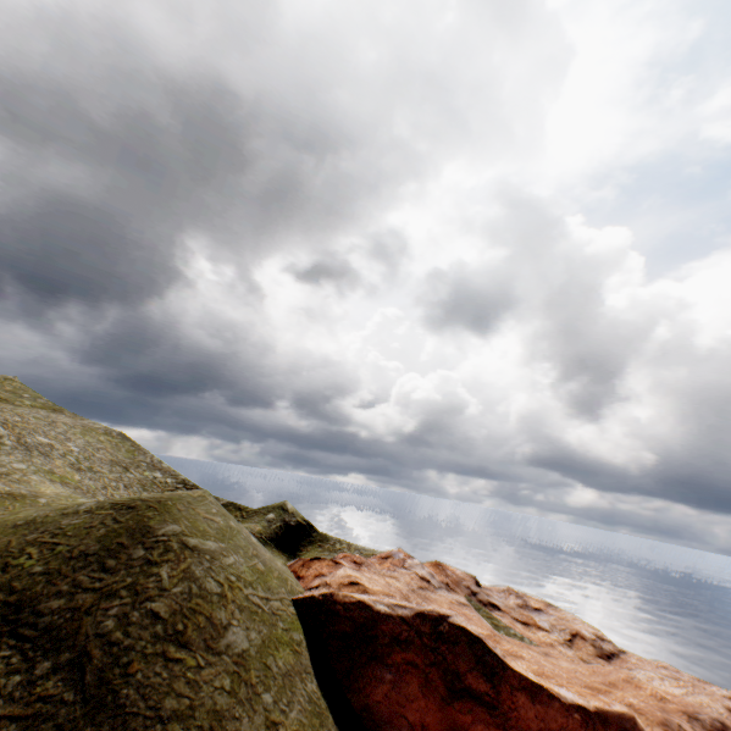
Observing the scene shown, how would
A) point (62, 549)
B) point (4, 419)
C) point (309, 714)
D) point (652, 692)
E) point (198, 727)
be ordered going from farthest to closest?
point (4, 419)
point (652, 692)
point (62, 549)
point (309, 714)
point (198, 727)

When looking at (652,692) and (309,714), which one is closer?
(309,714)

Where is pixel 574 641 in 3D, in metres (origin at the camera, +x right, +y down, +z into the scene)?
(20.65, 27.38, 38.67)

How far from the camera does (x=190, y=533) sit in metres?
22.7

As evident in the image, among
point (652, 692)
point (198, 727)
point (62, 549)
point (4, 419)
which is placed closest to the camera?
point (198, 727)

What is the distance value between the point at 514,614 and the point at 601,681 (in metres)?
10.0

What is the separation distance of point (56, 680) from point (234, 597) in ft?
24.8

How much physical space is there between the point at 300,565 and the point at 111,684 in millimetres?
15992

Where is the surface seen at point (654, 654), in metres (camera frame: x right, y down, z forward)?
(52.42, 52.58, 70.77)

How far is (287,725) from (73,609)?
34.6 feet

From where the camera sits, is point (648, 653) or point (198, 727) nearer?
point (198, 727)

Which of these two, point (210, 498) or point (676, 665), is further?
point (676, 665)

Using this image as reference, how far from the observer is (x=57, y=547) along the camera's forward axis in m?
20.1

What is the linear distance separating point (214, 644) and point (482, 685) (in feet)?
47.3

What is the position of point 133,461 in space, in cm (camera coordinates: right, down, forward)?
(-3029, 1273, 5125)

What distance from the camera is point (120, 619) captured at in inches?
669

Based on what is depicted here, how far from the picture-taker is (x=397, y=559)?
35.7 m

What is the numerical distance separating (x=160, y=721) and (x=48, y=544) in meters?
11.2

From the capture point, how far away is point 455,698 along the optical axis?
21.1 meters

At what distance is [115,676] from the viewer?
15204mm

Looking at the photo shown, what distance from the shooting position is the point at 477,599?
38410 mm

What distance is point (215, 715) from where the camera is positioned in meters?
15.6

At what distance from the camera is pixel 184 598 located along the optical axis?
62.2 ft
